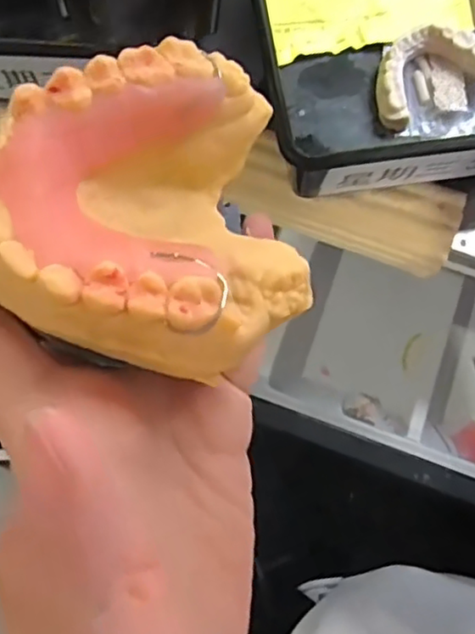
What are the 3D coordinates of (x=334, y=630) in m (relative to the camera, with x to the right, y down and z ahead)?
(0.053, 0.170, 0.356)

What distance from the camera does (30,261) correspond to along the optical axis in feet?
0.374

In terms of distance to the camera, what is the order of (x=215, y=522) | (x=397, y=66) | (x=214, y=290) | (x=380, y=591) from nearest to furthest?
1. (x=214, y=290)
2. (x=215, y=522)
3. (x=397, y=66)
4. (x=380, y=591)

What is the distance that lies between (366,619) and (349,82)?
0.307 meters

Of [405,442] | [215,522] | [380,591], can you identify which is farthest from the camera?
[405,442]

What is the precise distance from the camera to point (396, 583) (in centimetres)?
40.6

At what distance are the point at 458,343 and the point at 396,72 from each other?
239mm

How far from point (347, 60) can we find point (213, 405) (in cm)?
26.7

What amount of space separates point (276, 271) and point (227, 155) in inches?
1.35

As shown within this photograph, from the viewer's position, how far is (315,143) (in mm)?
346

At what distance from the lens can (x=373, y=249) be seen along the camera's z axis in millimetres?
352

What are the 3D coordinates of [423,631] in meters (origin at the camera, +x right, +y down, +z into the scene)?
(0.109, 0.183, 0.384)

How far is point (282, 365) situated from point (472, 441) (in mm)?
157

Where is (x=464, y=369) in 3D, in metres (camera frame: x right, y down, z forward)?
(0.178, 0.041, 0.503)

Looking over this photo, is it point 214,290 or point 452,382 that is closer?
point 214,290

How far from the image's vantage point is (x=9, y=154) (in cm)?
11.6

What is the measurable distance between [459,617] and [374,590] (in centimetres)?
5.8

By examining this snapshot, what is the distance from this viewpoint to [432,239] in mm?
338

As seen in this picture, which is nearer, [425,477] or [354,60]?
[354,60]

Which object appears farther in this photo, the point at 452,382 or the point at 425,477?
the point at 452,382

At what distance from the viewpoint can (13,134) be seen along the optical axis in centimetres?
11.7

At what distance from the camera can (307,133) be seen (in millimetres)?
349

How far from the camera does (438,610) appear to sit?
0.404 m
